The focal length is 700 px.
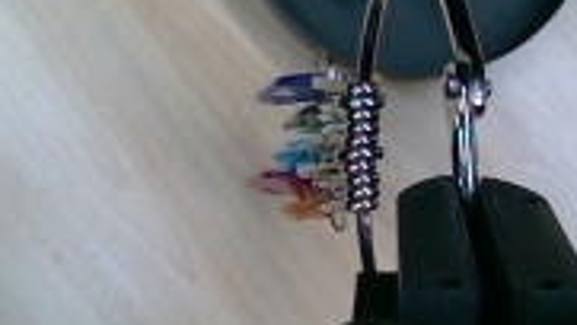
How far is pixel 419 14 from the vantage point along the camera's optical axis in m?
0.309

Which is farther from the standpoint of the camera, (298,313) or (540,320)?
(298,313)

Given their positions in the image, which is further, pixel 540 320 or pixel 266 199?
pixel 266 199

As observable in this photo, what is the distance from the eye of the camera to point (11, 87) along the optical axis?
1.019 feet

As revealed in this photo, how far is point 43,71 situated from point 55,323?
107 mm

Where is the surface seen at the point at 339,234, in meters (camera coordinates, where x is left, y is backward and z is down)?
(-0.024, -0.314, 0.033)

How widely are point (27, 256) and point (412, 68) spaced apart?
184 millimetres

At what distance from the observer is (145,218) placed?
31.3cm

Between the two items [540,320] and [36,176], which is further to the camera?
[36,176]

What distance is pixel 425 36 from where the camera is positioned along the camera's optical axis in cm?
30.9

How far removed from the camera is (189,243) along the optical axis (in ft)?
1.031

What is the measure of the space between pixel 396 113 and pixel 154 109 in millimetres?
105

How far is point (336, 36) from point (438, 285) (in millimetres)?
241

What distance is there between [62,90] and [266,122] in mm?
84

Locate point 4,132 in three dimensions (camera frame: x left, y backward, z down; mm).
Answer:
(114, -311, -12)

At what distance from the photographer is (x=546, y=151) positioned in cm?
31.6

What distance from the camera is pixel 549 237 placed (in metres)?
0.086

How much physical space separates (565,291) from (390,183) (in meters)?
0.242

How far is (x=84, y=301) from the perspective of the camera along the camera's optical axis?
1.032ft

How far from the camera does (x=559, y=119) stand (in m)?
0.315

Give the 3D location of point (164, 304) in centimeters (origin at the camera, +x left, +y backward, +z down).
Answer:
(5.3, -31.5, 6.3)
